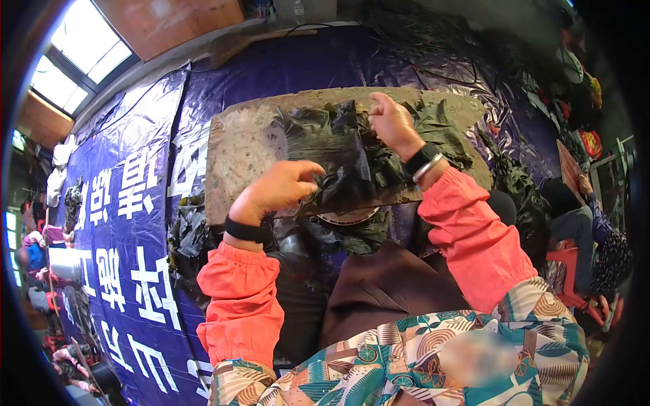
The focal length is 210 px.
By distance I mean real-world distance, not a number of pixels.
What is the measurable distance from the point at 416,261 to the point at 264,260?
0.31m

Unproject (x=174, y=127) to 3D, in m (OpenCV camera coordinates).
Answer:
(-0.861, -0.430, 0.885)

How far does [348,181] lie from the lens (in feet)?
1.30

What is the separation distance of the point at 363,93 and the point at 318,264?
23.41 inches

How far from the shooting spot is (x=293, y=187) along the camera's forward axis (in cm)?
29.8

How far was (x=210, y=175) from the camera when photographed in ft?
1.35

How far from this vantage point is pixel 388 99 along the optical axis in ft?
1.06

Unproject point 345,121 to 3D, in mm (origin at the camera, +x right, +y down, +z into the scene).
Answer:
(42, -176, 420)

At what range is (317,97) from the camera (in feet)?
1.47

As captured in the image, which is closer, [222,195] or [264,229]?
[222,195]

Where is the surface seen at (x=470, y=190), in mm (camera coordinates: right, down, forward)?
(213, -19, 254)

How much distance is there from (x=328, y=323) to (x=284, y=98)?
49.1 cm

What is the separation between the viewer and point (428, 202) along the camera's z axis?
0.30 metres

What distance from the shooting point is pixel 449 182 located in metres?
0.27

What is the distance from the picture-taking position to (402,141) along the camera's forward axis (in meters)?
0.30

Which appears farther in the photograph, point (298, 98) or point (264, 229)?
point (264, 229)

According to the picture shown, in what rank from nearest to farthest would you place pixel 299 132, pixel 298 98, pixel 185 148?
pixel 299 132 → pixel 298 98 → pixel 185 148

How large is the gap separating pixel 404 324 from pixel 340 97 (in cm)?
46.7

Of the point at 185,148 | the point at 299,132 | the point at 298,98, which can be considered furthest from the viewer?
the point at 185,148

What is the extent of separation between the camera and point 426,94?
0.46 m

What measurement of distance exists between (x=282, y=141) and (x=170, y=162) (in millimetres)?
853

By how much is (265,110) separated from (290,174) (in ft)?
0.80
